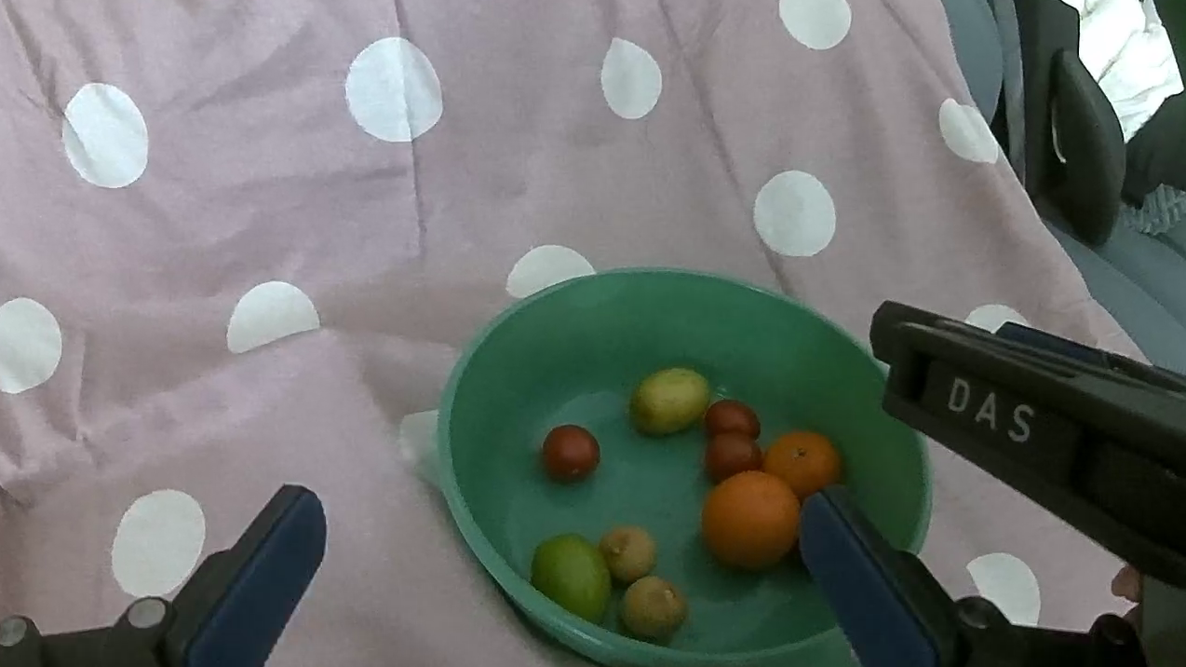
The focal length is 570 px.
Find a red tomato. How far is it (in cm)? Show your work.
Pixel: (570, 453)
Opposite edges: (563, 425), (577, 481)
Span in the image = √((577 − 563)² + (481 − 425)²) = 58 px
Actual span ≈ 2.9 cm
Distance = focal length × actual span ÷ span in the image = 570 × 2.9 ÷ 58 = 28.5 cm
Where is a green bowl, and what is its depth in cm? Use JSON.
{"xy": [565, 356], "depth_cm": 30.0}
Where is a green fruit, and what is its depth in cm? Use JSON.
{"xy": [570, 571], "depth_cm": 21.8}
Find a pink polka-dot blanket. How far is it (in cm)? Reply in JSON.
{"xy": [177, 222], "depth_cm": 30.7}
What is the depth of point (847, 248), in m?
0.399
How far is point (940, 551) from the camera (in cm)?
27.2
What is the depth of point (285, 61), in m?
0.297
